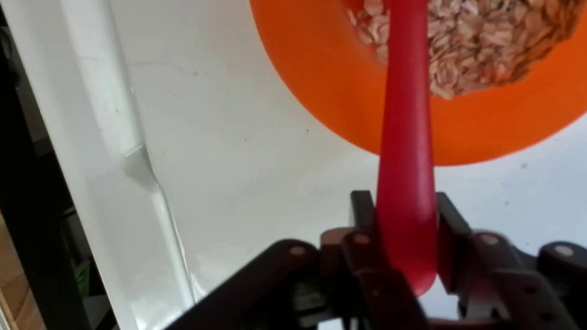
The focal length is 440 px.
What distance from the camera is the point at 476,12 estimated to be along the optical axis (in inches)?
6.65

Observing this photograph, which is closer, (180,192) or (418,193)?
(418,193)

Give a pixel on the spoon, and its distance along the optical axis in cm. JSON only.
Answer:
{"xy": [406, 130], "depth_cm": 14.2}

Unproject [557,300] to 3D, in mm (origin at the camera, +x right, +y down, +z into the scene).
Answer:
(56, 29, 91)

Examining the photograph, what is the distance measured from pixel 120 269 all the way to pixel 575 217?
0.314m

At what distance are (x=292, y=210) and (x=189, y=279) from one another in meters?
0.121

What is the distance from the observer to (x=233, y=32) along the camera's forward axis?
0.218 meters

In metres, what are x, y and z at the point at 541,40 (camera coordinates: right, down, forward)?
(0.093, -0.046, 0.162)

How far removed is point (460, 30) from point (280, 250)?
11.7cm

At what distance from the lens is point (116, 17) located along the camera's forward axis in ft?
0.809

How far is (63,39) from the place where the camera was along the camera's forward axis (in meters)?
0.271

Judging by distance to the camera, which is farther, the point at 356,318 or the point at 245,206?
the point at 245,206

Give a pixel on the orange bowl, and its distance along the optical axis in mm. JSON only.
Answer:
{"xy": [488, 127], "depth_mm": 177}

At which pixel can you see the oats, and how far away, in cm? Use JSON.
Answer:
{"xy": [488, 28], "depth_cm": 16.9}

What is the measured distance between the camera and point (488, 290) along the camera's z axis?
0.101 m

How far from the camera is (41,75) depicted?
290 mm

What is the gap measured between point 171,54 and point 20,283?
1.335 feet

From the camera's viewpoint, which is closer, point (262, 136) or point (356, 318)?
point (356, 318)

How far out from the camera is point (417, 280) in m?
0.142

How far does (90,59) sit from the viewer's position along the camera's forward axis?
0.271m
